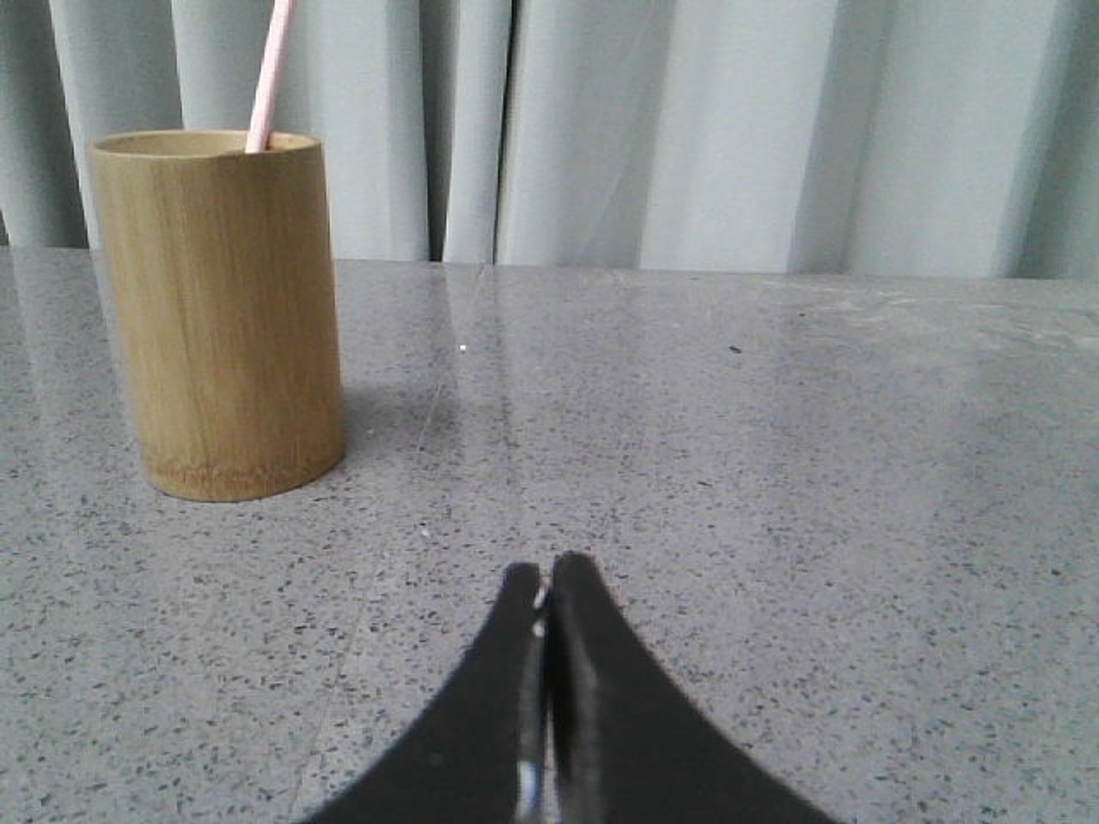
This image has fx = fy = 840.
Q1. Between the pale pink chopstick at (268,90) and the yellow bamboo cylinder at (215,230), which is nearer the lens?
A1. yellow bamboo cylinder

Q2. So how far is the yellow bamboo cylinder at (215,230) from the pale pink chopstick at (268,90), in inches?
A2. 3.5

